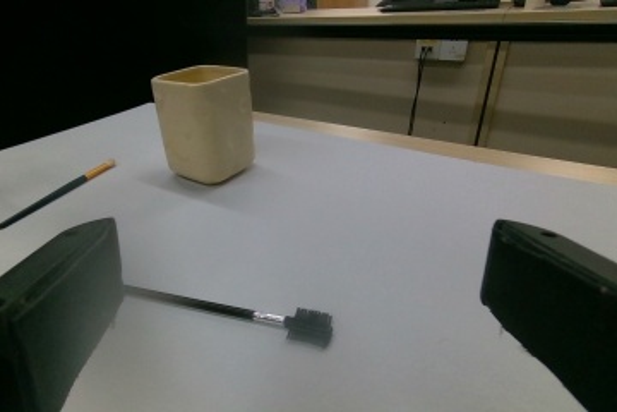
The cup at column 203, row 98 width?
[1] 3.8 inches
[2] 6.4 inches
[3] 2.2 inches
1
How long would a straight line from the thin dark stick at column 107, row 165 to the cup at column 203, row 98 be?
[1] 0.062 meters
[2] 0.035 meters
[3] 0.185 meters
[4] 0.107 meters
3
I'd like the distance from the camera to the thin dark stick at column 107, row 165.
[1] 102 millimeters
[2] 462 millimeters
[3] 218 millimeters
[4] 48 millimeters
2
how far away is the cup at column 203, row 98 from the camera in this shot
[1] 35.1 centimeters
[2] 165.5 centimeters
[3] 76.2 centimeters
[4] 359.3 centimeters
1
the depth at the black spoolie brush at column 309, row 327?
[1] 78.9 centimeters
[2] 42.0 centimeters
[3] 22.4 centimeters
3
